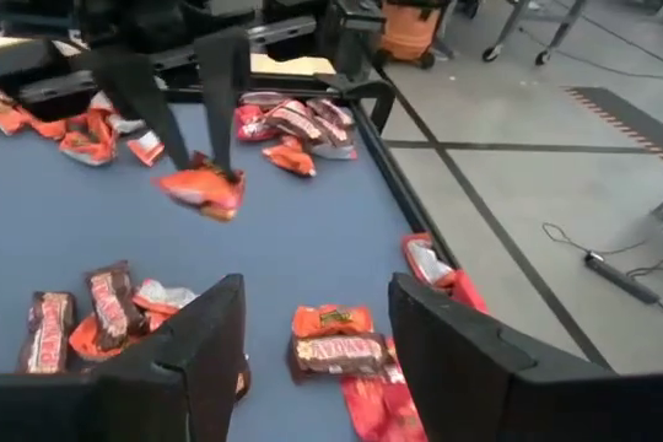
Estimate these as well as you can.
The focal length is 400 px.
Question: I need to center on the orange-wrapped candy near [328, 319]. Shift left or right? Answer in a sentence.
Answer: To line up with the orange-wrapped candy near [328, 319], the gripper must shift right.

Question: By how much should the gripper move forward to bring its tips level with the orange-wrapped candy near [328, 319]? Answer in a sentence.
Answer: For the fingertips to be even with the orange-wrapped candy near [328, 319], the arm must advance 21.3 cm.

